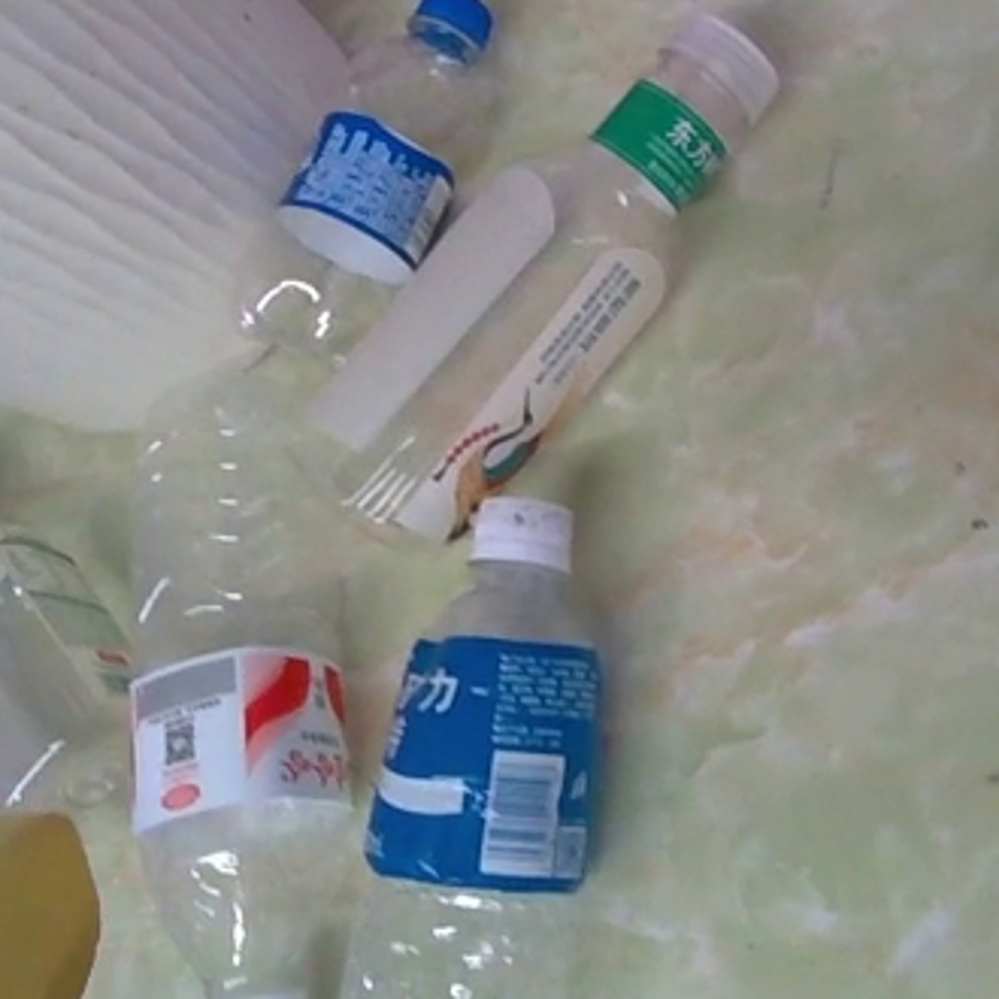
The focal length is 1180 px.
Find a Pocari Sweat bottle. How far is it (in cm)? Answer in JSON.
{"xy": [485, 791], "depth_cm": 32.2}
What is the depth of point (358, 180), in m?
0.431
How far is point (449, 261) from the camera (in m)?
0.398
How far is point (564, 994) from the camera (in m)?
0.354
